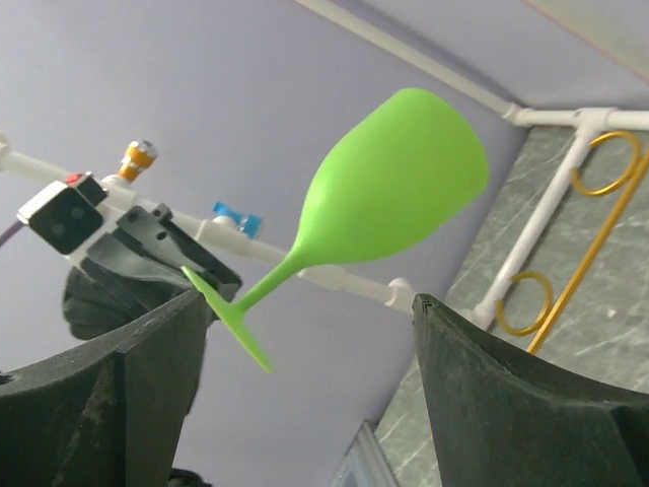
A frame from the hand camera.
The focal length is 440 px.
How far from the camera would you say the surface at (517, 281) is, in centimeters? 70.1 cm
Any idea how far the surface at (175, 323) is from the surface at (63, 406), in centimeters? 4.9 cm
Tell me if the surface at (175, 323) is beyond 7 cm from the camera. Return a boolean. True
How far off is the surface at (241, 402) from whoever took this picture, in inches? 34.8 in
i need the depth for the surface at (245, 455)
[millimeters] 920 mm
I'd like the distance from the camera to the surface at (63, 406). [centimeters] 6.9 cm
